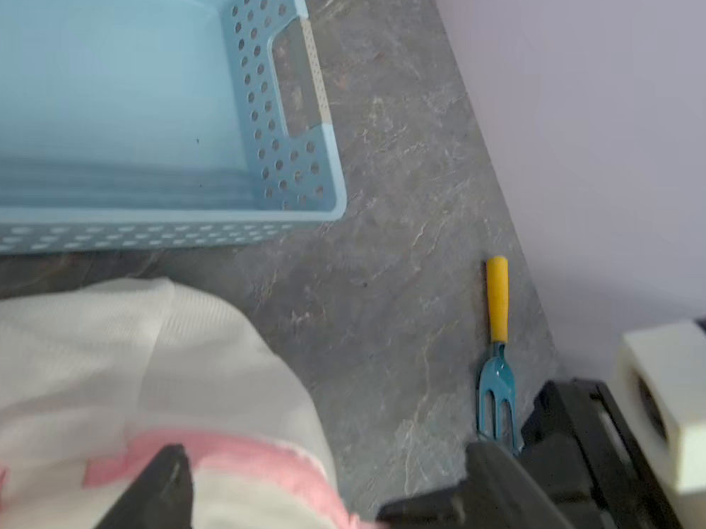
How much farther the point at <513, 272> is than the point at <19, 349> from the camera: 496mm.
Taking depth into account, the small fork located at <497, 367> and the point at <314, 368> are 259mm apart.
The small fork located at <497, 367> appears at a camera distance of 548mm.
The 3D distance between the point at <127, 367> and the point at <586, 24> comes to 690mm.
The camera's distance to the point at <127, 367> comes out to 192mm.
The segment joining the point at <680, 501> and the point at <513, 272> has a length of 516mm.
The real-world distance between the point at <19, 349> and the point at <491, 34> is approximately 727mm.
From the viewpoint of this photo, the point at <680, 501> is 167mm away.
